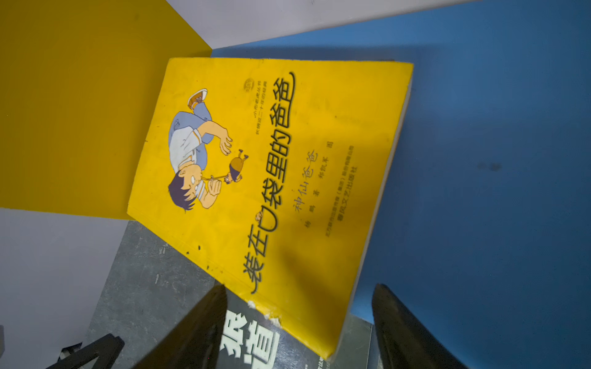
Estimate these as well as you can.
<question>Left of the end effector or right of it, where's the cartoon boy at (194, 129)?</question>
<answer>Left, I think.</answer>
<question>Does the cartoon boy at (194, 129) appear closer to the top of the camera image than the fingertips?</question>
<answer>Yes.</answer>
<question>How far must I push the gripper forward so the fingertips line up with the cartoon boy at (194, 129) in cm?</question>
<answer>Around 10.0 centimetres forward.</answer>
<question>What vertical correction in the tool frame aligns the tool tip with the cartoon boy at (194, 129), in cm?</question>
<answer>Move 4.7 centimetres up.</answer>
